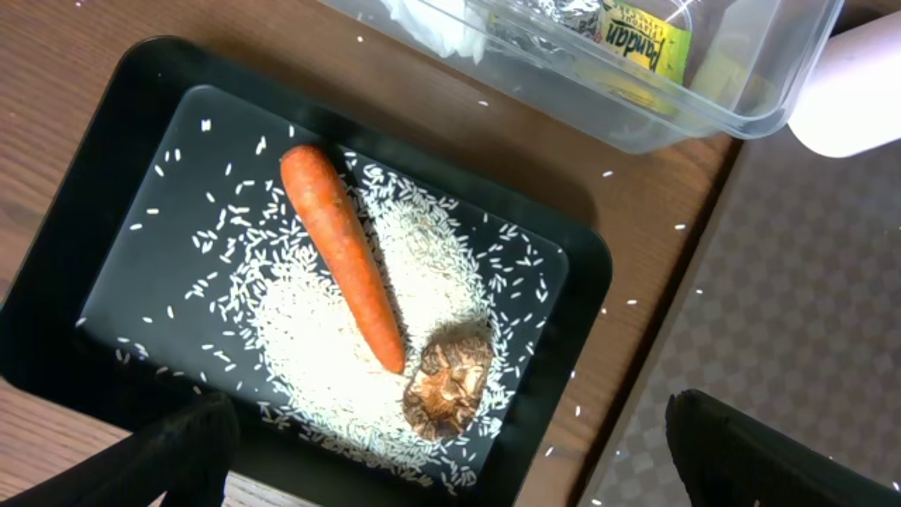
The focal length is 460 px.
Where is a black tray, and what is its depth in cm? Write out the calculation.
Pixel: (161, 99)
Edges: (58, 195), (550, 416)
Apparent span = sqrt((550 - 58)**2 + (416 - 195)**2) = 539 px
Actual span ~ 27.7 cm
Distance from the camera = focal length * actual span / apparent span = 460 * 27.7 / 539 = 23.6 cm
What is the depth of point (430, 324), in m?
0.27
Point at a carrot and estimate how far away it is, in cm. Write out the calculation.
Pixel: (311, 180)
Edges: (293, 150), (405, 356)
Apparent span = sqrt((405 - 293)**2 + (356 - 150)**2) = 234 px
Actual span ~ 12.8 cm
Distance from the camera = focal length * actual span / apparent span = 460 * 12.8 / 234 = 25.2 cm
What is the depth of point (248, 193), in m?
0.26
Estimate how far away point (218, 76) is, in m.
0.25
